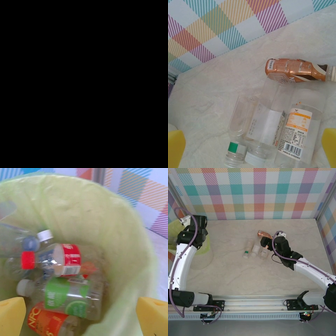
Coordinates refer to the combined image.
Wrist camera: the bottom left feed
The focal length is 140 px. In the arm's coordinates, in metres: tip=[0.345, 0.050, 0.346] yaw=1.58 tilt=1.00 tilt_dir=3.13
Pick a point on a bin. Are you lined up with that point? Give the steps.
Bin: at (116, 220)
Spot straight below the gripper: (78, 324)
Error right in the image ≈ 0.057 m
Error up in the image ≈ 0.129 m
Image right, in the arm's axes = (cos(yaw), sin(yaw)) = (cos(1.58), sin(1.58)) = (-0.009, 1.000)
Image up, in the arm's axes = (-sin(yaw), cos(yaw)) = (-1.000, -0.009)
Move = error right · image right + error up · image up = 0.057 · (-0.009, 1.000) + 0.129 · (-1.000, -0.009) = (-0.130, 0.056) m
Goal = tip + move = (0.345, 0.050) + (-0.130, 0.056) = (0.215, 0.106) m
Distance to move = √((-0.130)² + 0.056²) = 0.142 m
Lined up (within 0.02 m)? 0.142 ≥ 0.02, so no
